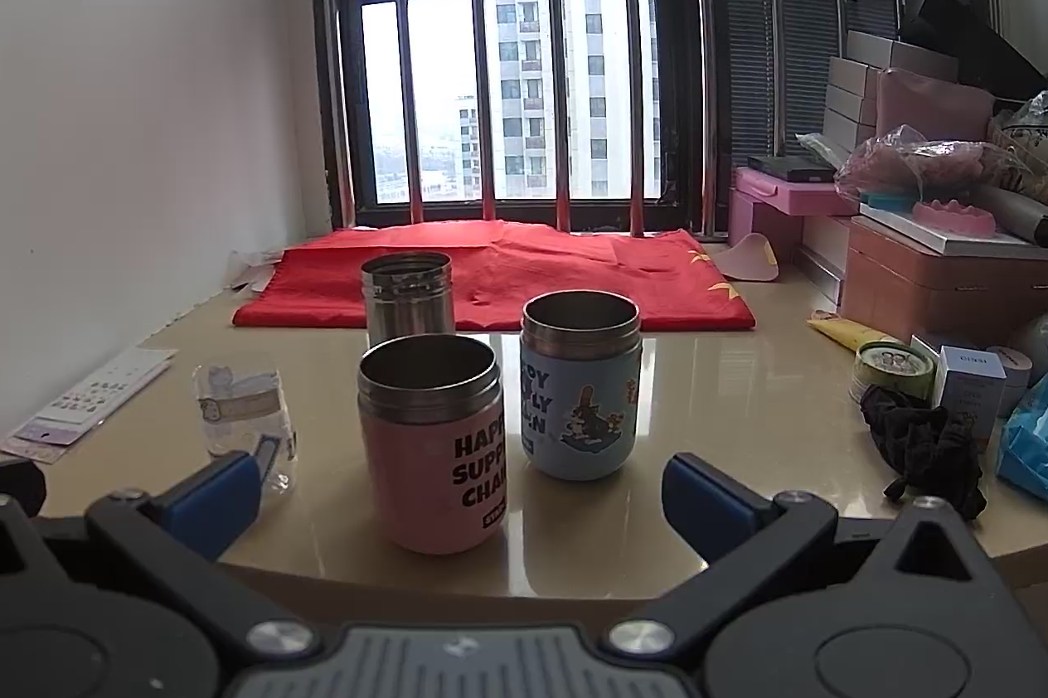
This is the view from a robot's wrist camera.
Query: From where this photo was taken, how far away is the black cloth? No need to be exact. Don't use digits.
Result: thirteen inches
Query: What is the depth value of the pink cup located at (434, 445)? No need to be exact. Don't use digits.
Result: twelve inches
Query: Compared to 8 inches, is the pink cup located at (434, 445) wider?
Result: no
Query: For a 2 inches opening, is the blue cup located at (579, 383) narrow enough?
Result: no
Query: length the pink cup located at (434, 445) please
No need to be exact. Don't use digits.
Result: five inches
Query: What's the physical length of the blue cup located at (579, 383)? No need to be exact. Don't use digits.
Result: five inches
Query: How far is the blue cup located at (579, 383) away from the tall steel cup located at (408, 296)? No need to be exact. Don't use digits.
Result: five inches
